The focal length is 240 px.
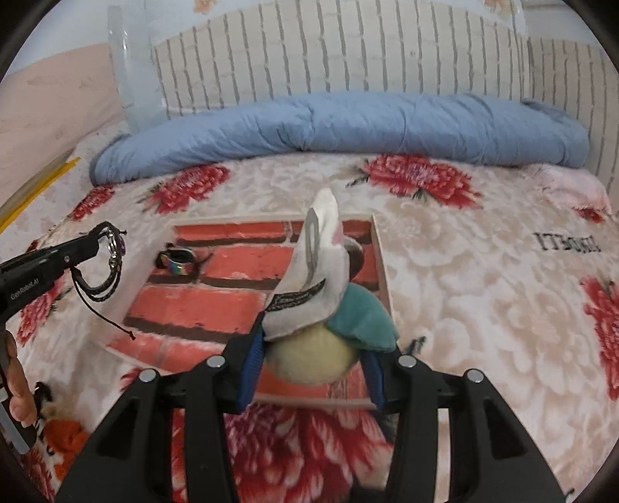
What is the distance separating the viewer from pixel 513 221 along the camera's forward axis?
0.317m

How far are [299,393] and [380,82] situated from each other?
3.472ft

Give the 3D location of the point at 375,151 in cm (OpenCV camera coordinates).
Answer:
(16.8, -26.7, 56.4)

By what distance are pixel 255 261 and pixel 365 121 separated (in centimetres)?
47.0

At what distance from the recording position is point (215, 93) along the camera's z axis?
0.857 meters

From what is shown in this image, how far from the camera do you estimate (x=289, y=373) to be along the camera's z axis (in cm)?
9.3

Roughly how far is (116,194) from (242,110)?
0.570 meters

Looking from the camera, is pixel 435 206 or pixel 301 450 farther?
pixel 435 206

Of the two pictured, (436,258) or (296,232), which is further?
(296,232)

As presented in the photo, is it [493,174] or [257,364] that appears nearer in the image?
[257,364]

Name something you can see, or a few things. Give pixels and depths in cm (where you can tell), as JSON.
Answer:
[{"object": "tray", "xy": [376, 255]}, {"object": "bracelet", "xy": [104, 271]}, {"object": "rolled blue quilt", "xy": [348, 128], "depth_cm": 54.3}, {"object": "plush hair clip", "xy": [313, 305], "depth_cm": 10.1}]

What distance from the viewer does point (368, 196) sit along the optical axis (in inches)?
15.76

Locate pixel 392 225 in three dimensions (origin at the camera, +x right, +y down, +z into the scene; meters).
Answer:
(0.122, -0.042, 0.338)

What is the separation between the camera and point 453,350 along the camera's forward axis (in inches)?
7.36

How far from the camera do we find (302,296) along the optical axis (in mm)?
108

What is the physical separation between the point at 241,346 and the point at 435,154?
645mm

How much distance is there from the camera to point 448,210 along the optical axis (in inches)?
13.78

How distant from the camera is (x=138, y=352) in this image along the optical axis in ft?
0.679
